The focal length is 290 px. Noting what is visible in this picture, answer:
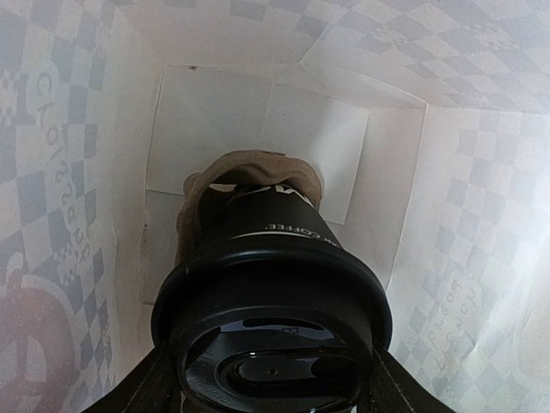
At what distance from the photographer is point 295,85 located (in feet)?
0.617

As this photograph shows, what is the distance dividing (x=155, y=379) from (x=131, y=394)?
0.035 ft

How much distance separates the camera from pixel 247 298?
72 mm

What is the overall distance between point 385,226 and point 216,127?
0.445ft

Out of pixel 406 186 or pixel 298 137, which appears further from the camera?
pixel 298 137

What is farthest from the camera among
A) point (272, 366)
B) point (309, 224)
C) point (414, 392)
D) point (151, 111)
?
point (151, 111)

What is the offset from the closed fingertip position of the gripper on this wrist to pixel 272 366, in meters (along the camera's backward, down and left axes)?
(0.018, -0.007, -0.001)

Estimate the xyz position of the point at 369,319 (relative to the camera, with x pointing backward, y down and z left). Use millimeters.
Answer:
(-85, 36, -32)

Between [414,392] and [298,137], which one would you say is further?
[298,137]

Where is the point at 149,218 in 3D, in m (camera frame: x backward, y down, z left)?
(-0.205, 0.008, 0.087)

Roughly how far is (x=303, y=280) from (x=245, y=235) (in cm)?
2.2

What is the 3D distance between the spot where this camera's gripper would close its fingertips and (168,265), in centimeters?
14.5

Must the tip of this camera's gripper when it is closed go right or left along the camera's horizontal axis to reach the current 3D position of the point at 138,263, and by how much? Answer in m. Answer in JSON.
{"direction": "left", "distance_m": 0.094}

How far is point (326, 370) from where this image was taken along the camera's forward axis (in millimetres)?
74

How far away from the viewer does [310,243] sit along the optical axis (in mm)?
83

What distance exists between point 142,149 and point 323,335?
0.156m

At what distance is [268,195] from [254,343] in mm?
84

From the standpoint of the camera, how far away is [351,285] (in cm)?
8.3

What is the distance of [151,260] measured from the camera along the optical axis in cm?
21.3

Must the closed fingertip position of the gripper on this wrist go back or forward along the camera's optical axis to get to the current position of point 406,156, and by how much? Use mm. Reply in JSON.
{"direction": "forward", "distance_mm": 87}

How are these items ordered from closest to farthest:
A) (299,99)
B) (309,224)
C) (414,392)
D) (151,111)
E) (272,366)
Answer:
(414,392) < (272,366) < (309,224) < (151,111) < (299,99)

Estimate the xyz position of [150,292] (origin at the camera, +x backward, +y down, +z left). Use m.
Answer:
(-0.219, 0.069, 0.094)

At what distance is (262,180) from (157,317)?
0.104 m

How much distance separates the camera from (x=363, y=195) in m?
0.211

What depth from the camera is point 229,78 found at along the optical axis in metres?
0.184

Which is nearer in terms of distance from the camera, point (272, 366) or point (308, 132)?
point (272, 366)

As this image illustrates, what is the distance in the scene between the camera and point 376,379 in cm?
7.0
